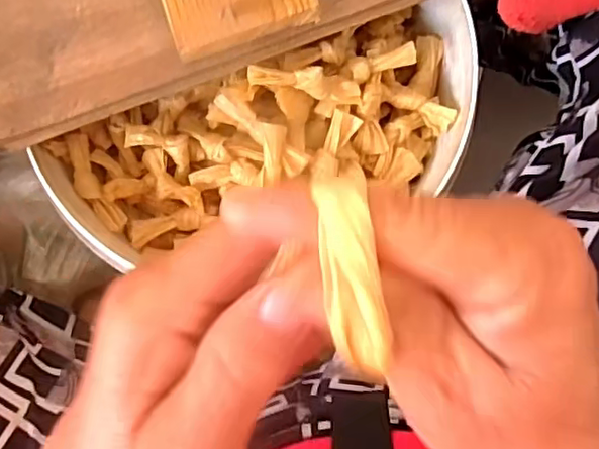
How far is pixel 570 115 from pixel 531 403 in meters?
0.25

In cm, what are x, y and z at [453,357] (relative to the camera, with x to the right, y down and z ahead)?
(3.7, 3.1, 15.9)

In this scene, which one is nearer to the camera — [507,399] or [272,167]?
[507,399]

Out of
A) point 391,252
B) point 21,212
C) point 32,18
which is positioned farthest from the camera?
point 21,212

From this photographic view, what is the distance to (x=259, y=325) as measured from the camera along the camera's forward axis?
0.539 ft

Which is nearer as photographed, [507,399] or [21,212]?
[507,399]

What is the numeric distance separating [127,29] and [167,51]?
30mm

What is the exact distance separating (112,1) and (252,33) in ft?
0.32

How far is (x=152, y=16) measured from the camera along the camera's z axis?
0.36m

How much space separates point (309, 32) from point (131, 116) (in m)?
0.14

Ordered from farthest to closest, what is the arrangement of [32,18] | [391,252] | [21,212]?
[21,212] → [32,18] → [391,252]

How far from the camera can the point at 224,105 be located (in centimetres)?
40.1

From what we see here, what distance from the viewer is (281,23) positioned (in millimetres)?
349

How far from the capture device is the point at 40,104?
14.19 inches

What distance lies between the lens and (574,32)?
1.187 feet

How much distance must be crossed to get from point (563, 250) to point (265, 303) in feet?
0.25

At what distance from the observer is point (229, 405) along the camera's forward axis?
162 mm

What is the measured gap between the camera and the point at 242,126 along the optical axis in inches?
16.02

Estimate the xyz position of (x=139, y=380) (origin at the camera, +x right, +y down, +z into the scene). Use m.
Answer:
(-0.044, 0.041, 0.168)

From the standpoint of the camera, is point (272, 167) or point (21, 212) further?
point (21, 212)

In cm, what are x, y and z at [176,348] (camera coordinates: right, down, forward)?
(-3.4, 3.3, 16.9)

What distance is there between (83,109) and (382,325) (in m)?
0.28

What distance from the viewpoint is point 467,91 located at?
39.6cm
